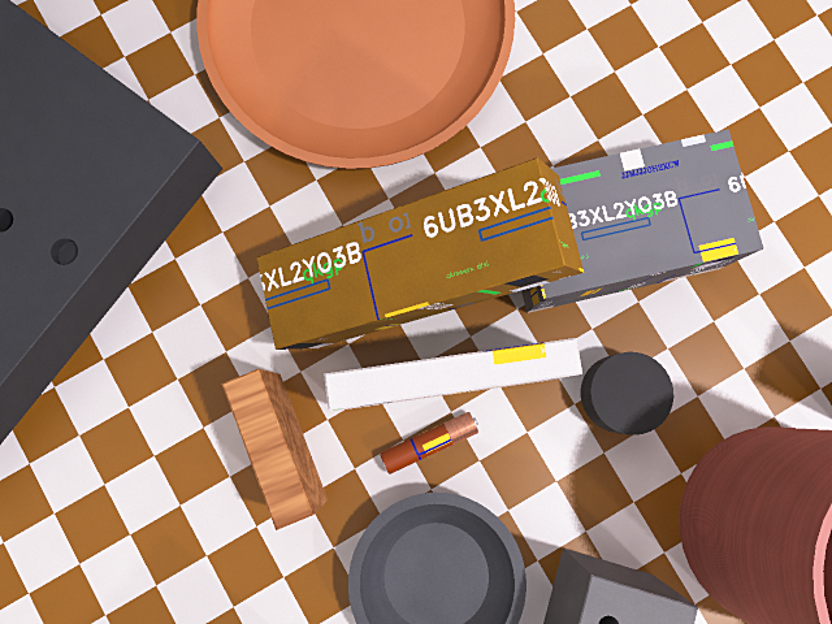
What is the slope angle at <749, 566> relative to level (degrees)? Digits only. 90
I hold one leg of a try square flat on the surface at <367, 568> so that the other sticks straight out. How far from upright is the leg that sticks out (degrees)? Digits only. 54
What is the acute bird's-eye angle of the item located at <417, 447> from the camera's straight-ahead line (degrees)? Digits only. 66
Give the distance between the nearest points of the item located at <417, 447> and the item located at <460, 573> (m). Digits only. 0.014
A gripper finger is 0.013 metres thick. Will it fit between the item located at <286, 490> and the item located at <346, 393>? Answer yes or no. Yes
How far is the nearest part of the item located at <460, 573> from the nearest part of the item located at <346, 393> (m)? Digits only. 0.040
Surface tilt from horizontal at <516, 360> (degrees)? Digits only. 0
